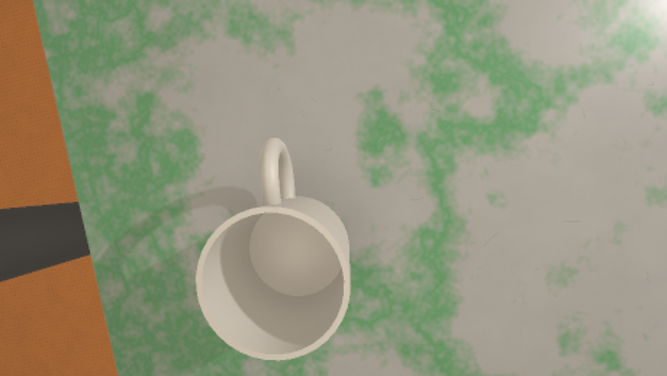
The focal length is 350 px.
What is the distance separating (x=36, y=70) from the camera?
1.16 m

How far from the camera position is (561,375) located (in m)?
0.25

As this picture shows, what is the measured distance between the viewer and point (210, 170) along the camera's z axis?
25.6cm

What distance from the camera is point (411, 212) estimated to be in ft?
0.83

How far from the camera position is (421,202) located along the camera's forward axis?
0.25m

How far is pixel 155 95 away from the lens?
0.839 feet

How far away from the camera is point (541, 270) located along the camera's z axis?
9.86 inches

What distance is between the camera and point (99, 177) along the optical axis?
25.9cm
